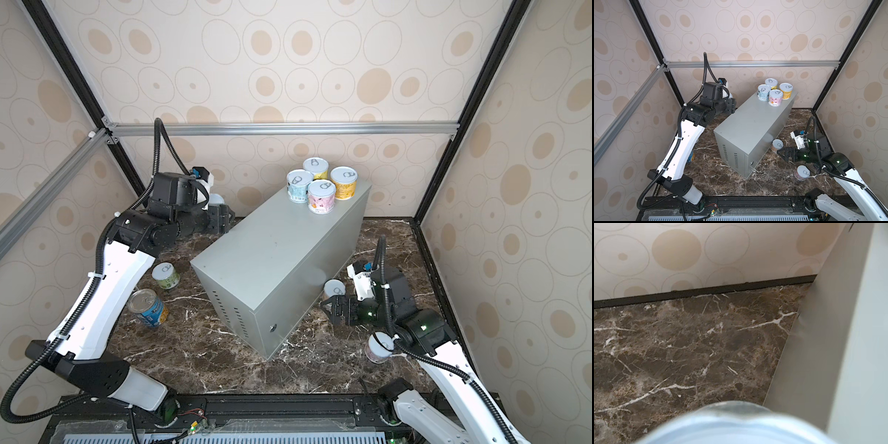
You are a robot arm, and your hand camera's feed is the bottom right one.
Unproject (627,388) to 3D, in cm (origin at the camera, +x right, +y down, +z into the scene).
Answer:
(-22.5, 10.2, 46.4)

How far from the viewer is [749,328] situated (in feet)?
1.84

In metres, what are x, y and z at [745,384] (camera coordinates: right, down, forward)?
(0.008, 0.101, 0.497)

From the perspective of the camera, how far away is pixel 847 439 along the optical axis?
13.1cm

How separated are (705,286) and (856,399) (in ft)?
1.74

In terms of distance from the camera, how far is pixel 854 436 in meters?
0.13

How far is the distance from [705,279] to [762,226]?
18.2 cm

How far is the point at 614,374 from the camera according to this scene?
18.61 inches

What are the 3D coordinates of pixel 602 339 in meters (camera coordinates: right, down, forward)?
(-0.299, 0.012, 0.502)

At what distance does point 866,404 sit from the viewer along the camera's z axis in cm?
14.1

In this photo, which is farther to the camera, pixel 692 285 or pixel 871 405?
pixel 692 285

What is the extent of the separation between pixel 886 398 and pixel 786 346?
37.2cm

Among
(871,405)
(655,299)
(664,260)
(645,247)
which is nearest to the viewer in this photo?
(871,405)

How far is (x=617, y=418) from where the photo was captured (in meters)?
0.44

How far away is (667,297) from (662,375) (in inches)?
7.37

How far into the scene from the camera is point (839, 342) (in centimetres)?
17.1

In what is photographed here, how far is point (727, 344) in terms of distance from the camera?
53.4 cm

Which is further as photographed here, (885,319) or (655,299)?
(655,299)

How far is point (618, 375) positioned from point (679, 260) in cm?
26.5

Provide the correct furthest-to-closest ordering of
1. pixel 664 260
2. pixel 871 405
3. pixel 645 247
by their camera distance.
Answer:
pixel 664 260
pixel 645 247
pixel 871 405

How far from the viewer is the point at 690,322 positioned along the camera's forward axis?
54.7 cm

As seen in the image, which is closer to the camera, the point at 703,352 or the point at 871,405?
the point at 871,405

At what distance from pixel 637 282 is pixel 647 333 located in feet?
0.40
